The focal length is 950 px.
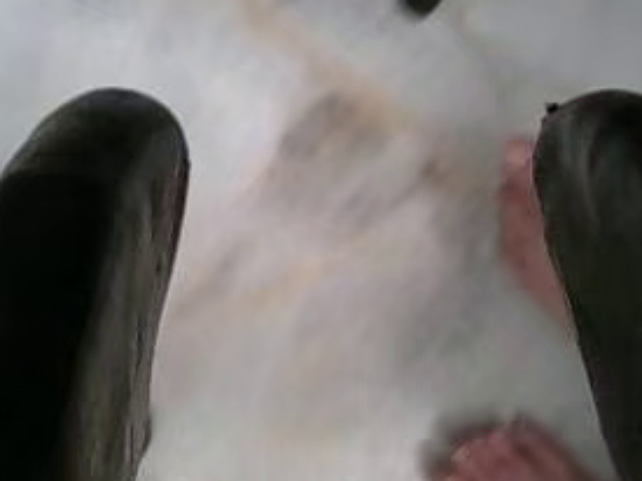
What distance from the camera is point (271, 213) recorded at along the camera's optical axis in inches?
26.18

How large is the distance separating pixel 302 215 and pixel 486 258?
0.14 m

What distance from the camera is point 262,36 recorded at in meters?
0.66

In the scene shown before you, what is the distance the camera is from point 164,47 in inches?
25.45

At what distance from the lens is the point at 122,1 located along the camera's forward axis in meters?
0.64

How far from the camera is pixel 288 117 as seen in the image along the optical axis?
0.66 m

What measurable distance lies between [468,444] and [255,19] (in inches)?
12.72

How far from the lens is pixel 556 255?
98 mm

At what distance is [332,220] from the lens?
2.200 feet

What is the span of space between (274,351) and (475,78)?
242 mm

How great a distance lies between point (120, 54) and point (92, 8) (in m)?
0.04

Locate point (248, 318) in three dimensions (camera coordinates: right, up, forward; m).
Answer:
(-0.051, -0.055, 0.669)

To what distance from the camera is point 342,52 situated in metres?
0.66

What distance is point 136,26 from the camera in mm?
643

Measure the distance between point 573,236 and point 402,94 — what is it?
587 millimetres

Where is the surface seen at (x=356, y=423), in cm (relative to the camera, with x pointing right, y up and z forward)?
(2.5, -13.2, 68.4)

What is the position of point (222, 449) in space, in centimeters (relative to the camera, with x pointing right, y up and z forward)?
(-7.0, -14.8, 67.2)
